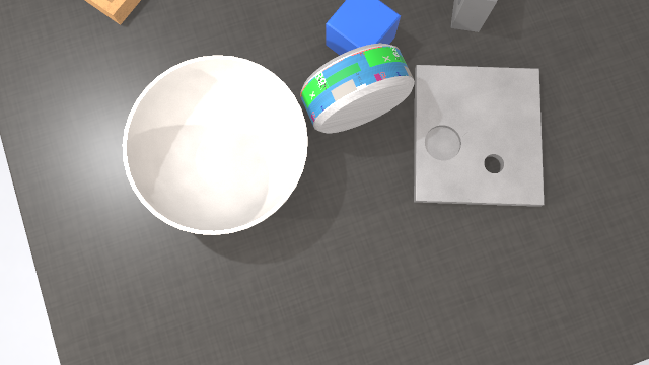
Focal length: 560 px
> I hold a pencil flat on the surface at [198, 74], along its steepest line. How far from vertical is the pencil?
17 deg
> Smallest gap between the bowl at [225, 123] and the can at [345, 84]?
0.6 cm
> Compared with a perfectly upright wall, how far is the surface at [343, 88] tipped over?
67 deg
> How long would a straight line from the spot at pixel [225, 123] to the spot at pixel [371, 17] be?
14.8 cm
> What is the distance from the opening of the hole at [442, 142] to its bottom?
0.5 cm
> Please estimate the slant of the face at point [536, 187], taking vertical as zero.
90 deg
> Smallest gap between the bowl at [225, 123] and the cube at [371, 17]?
6.4 cm
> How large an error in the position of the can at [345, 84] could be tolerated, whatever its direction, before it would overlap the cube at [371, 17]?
0.6 cm
